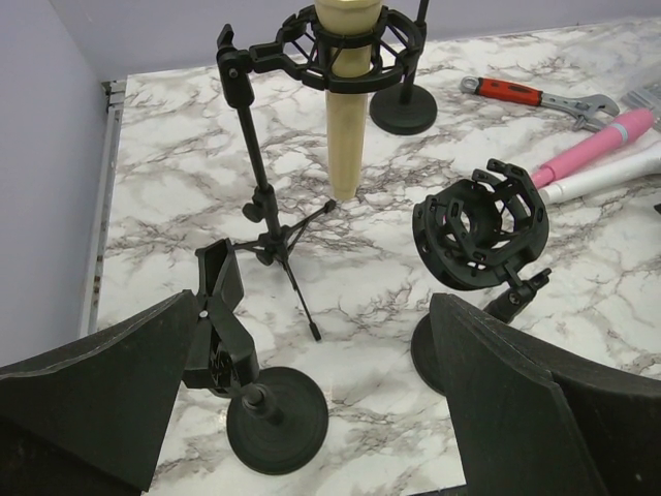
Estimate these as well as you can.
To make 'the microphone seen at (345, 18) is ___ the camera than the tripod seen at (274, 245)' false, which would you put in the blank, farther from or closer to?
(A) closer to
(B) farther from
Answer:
B
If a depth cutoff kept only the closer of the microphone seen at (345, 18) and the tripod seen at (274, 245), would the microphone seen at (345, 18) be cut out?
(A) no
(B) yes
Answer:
A
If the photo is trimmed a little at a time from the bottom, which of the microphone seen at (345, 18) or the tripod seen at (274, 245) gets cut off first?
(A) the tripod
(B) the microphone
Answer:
A
